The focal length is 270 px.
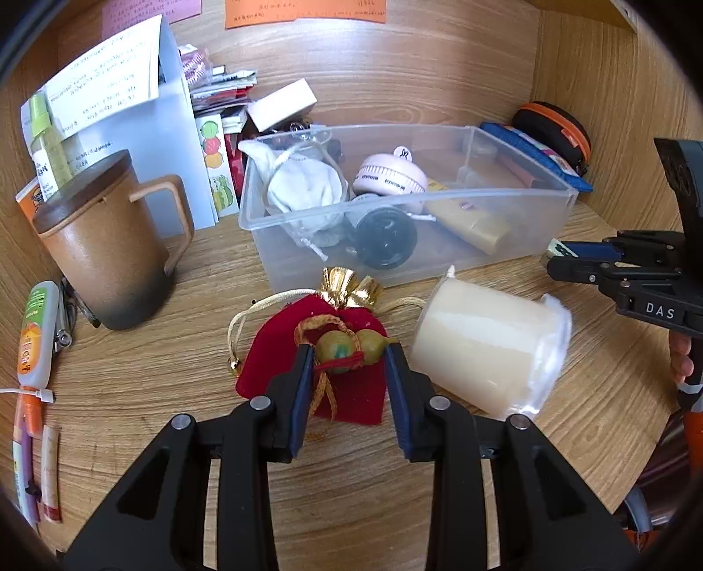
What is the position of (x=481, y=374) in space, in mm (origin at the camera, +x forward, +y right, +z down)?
(98, 54, 37)

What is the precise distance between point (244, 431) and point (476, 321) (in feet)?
0.309

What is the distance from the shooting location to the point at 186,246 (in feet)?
0.543

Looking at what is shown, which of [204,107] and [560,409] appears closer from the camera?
[560,409]

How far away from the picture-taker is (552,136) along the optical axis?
0.943 ft

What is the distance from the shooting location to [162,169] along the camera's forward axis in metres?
0.192

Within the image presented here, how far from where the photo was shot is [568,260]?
5.67 inches

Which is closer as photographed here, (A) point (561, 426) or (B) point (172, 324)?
(A) point (561, 426)

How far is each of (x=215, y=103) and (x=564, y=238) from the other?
40.0cm

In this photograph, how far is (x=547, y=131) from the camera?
0.293m

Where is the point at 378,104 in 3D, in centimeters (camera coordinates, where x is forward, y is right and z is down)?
(32.8, 4.0, -26.0)

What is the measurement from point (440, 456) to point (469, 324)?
0.060 m

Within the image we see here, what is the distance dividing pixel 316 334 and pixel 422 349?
0.048m

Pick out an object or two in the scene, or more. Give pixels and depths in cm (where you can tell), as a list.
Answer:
- red velvet pouch (275,348): 12.3 cm
- cream tub (488,347): 9.7 cm
- bin (505,193): 14.7 cm
- brown lidded mug (106,246)
- small green double-gourd charm (352,347): 10.7 cm

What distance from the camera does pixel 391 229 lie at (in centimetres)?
14.7

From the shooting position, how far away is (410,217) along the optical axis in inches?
5.64

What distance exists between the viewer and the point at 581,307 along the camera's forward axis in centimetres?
17.4

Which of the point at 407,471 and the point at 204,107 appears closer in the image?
the point at 407,471
